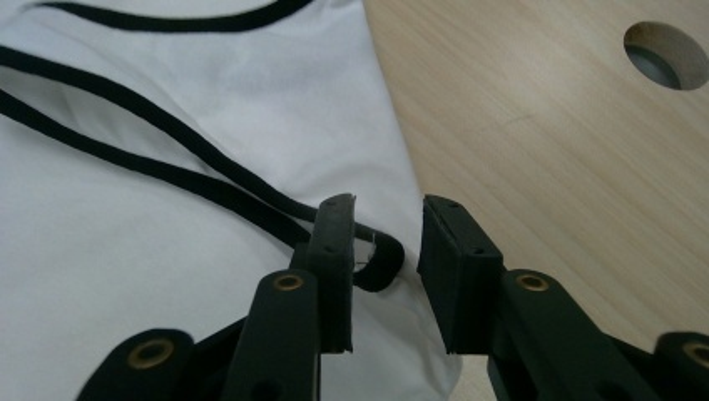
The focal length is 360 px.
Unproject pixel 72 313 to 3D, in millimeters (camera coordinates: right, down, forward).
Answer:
(-98, 39, 126)

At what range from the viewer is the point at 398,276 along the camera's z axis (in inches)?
5.17

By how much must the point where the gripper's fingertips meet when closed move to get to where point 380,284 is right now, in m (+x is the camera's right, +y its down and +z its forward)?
(0.001, 0.021, 0.015)

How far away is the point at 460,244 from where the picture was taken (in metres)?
0.077

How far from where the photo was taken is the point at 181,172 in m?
0.148

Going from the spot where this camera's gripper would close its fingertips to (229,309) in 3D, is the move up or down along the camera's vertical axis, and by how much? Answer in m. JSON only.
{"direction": "down", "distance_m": 0.031}

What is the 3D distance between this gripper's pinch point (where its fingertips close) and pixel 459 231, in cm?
3.4

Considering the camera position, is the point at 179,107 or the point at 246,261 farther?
the point at 179,107

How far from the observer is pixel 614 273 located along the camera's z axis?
0.153 meters

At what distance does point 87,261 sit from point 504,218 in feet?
0.543

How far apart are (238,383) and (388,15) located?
0.193m

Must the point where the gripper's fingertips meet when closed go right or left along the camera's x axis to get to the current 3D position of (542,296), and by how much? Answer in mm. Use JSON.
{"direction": "right", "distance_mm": 26}

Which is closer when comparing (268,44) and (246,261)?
(246,261)

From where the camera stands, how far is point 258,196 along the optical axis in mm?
148

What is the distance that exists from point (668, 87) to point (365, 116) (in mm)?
188

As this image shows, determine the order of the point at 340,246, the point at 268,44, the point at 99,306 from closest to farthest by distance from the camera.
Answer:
the point at 340,246, the point at 99,306, the point at 268,44

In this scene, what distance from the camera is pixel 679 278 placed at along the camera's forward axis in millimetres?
155

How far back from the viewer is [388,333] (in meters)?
0.135

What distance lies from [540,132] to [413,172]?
69 mm

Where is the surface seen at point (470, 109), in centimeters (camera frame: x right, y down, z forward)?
(5.7, -4.5, 17.5)

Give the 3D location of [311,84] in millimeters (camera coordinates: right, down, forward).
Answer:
(-19, -56, 171)

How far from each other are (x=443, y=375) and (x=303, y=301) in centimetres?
9.2

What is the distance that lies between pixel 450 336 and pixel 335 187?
89 mm

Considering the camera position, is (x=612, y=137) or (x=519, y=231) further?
(x=612, y=137)

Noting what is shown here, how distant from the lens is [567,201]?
6.41 inches

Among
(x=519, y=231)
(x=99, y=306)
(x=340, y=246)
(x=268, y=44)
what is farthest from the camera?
(x=268, y=44)

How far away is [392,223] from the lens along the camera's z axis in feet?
0.484
